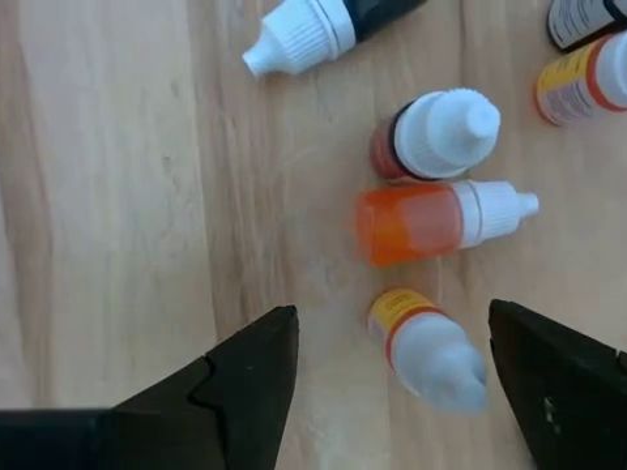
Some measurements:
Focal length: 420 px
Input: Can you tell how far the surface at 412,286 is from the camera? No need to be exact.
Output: Around 5 inches
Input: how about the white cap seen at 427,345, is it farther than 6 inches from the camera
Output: No
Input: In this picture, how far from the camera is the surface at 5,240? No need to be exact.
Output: Around 4 inches
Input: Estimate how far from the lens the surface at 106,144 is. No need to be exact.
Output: Around 4 inches
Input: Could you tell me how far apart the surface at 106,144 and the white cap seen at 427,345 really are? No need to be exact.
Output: Around 4 inches
